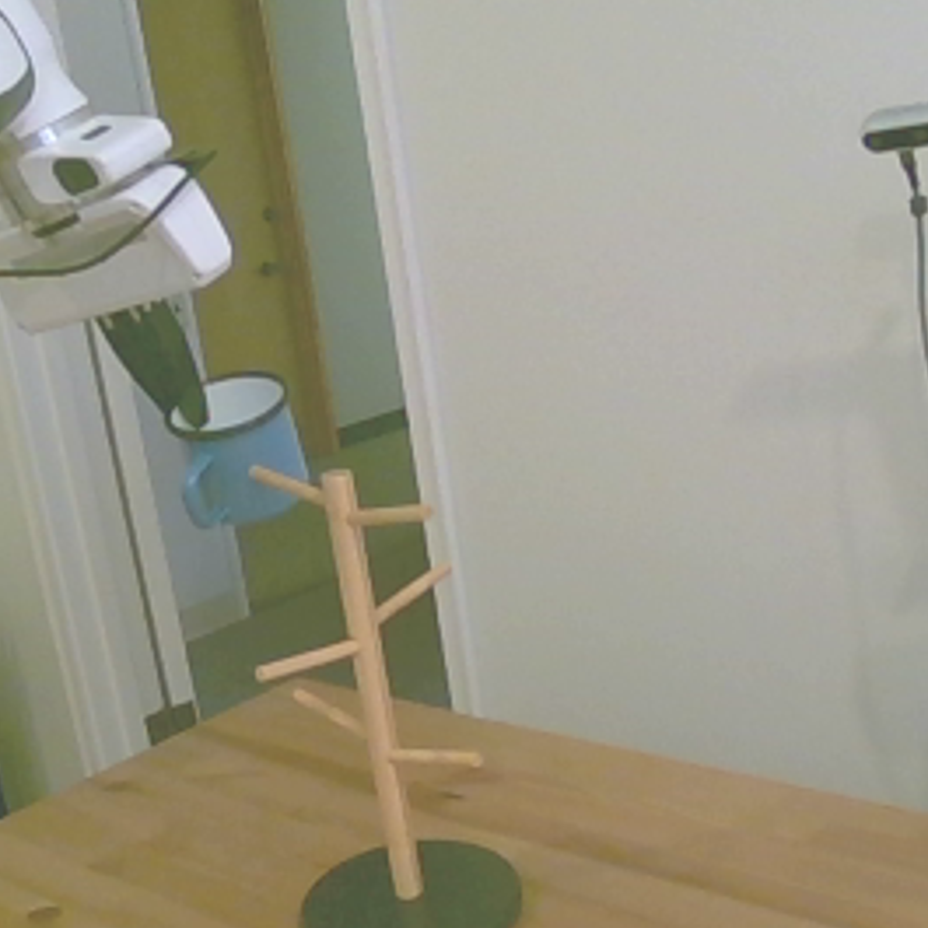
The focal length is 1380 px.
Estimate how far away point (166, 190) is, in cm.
86.2
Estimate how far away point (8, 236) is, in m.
0.935
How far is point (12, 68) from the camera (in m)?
0.805
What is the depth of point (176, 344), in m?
0.956
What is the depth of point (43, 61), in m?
0.859
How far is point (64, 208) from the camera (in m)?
0.887
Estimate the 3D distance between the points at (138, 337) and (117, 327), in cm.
1.8
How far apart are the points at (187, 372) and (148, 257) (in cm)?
10.4
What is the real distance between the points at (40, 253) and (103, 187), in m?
0.113
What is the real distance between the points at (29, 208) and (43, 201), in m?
0.014
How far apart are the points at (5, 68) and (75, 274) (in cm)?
16.0
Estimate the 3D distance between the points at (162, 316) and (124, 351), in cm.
4.2
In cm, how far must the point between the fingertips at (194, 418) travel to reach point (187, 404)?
2.1
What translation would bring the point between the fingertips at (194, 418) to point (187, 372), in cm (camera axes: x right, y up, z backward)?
0.0, 3.0, 2.1
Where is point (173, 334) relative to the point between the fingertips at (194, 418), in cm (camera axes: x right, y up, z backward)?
-0.7, 5.5, 3.5
